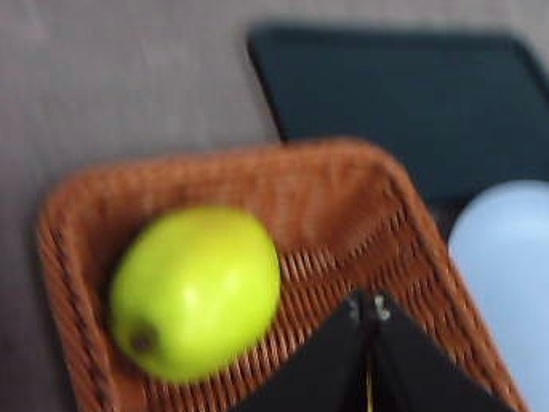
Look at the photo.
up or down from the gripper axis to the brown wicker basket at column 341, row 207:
down
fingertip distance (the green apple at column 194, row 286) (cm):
19.6
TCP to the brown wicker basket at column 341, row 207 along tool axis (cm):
28.6
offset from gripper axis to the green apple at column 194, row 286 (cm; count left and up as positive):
+7.4, -8.2
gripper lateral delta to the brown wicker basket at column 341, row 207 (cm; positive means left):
+1.7
